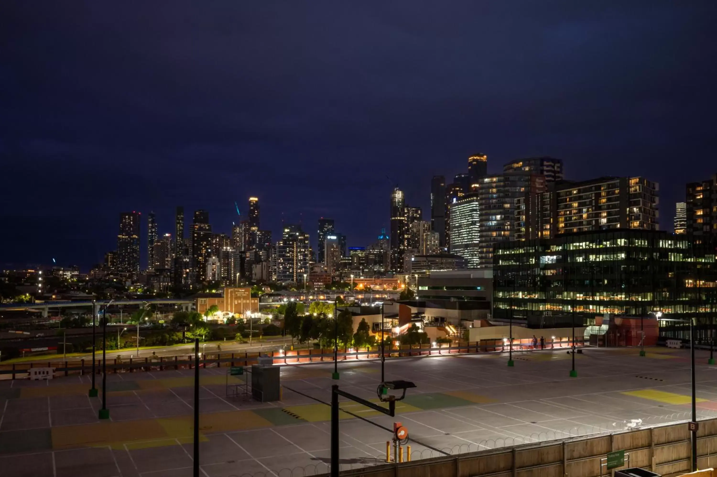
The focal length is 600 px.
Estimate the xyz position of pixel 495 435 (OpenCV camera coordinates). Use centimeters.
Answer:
(682, 982, 2988)

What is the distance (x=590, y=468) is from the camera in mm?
22188

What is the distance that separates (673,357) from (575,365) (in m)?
14.7

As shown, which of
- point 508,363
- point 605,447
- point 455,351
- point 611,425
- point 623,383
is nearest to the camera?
point 605,447

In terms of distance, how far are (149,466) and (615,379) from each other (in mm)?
38401

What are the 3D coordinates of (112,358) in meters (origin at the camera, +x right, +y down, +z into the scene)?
(-31.21, 15.26, 76.00)

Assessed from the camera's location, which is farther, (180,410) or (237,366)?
(237,366)

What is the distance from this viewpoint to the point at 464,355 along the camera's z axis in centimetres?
6366

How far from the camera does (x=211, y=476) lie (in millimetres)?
23078

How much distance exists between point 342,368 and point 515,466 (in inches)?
1307

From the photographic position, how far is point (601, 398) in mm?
40219

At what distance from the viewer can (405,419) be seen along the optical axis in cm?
3328

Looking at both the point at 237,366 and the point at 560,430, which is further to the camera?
the point at 237,366

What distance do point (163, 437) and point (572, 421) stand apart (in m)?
21.6

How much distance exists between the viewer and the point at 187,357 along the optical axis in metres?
69.8

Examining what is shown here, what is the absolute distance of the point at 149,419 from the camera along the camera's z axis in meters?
32.7

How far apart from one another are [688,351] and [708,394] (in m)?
30.4

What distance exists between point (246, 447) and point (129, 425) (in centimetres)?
795

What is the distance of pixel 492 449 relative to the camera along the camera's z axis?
21.5m

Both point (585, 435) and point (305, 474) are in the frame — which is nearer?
point (305, 474)

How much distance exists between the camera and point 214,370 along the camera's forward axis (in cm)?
5284

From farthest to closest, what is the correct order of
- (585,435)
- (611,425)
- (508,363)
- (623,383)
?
(508,363)
(623,383)
(611,425)
(585,435)

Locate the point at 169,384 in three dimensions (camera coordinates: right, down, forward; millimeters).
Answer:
(-14048, 10854, 44406)
